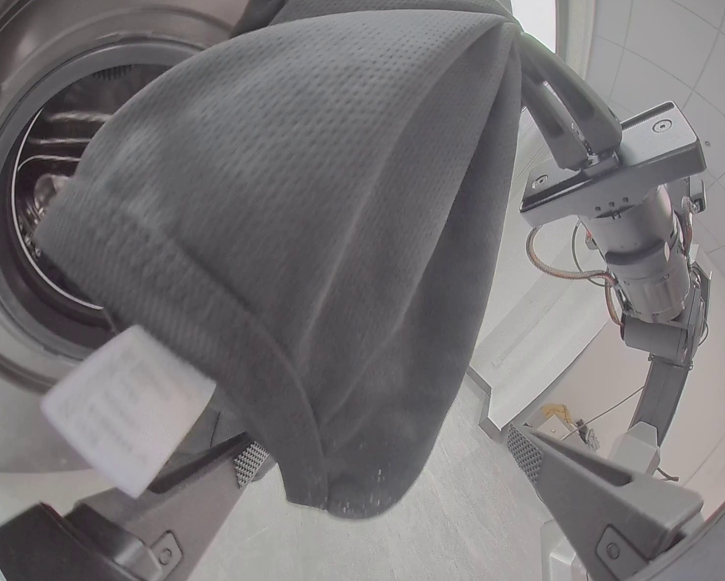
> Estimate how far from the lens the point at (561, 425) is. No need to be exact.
163 cm
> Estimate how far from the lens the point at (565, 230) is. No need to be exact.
185 cm
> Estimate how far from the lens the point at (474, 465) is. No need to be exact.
106 cm
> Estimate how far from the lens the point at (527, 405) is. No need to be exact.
144 cm
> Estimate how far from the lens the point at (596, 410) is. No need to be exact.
156 cm
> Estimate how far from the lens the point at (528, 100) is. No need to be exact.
9 cm
